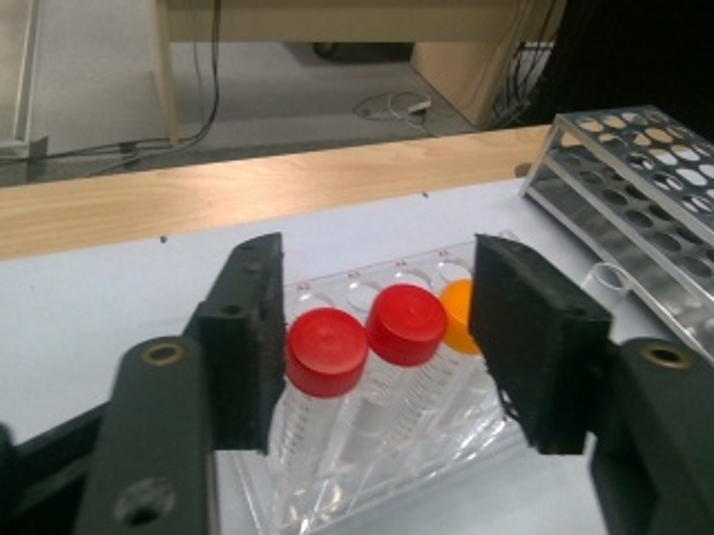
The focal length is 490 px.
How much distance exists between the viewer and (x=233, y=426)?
0.262ft

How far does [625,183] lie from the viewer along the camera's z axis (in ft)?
1.127

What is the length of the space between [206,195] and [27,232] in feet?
0.411

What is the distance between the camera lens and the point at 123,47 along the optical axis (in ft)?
6.644

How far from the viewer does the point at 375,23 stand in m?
1.508

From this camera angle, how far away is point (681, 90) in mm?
1148

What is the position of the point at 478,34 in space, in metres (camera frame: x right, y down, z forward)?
(0.414, -0.799, 1.677)

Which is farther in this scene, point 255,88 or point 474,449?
point 255,88

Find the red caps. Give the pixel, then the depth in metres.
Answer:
[409,324], 0.126 metres

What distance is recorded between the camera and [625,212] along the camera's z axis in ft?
1.100

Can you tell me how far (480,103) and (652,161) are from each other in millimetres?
1677

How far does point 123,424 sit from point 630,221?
0.348 m

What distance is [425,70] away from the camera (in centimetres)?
222.6

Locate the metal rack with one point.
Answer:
[686,188]

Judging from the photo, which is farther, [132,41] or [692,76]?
[132,41]

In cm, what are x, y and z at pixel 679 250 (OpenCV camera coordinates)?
(20.1, -1.1, 31.2)

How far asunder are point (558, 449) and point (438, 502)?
0.529 ft

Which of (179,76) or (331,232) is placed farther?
(179,76)

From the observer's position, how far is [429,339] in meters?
0.125
